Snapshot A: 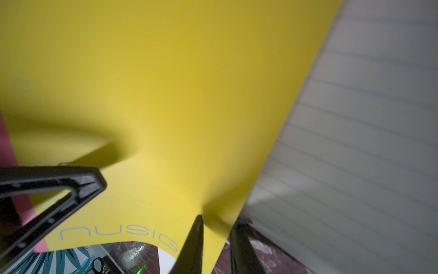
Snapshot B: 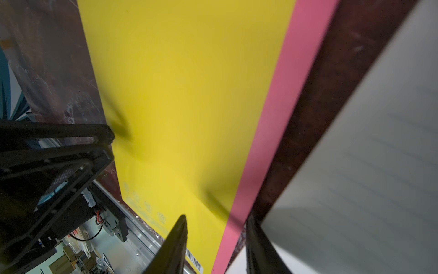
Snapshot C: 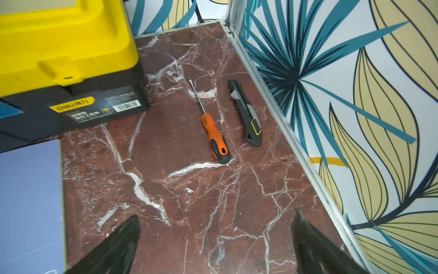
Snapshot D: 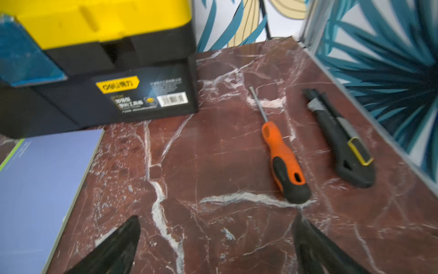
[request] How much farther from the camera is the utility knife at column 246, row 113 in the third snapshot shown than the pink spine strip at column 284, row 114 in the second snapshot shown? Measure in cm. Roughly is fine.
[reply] 27 cm
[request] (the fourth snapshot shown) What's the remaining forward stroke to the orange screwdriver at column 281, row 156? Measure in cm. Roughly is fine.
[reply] 8 cm
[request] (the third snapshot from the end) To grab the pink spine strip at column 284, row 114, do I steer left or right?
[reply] right
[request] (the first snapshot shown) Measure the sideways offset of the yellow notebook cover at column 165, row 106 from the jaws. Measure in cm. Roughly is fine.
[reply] 2 cm to the left
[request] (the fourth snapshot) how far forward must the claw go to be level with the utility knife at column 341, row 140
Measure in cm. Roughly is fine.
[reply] 11 cm
